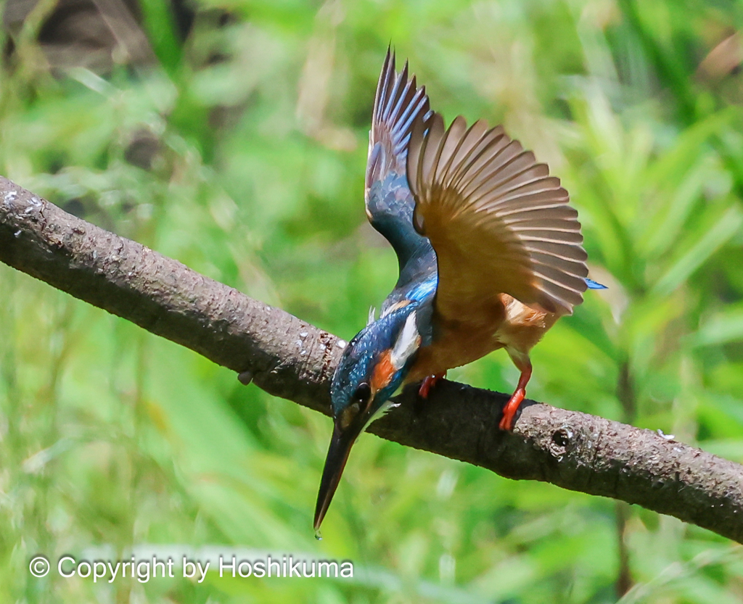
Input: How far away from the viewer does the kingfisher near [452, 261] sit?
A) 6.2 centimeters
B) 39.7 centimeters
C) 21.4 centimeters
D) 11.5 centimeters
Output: B)
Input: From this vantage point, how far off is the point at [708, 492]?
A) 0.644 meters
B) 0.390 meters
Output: B)
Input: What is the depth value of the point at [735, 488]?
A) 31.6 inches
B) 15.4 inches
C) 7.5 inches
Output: B)
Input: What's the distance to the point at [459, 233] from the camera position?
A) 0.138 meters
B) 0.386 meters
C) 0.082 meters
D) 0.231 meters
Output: B)
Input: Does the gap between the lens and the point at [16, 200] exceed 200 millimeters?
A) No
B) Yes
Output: B)
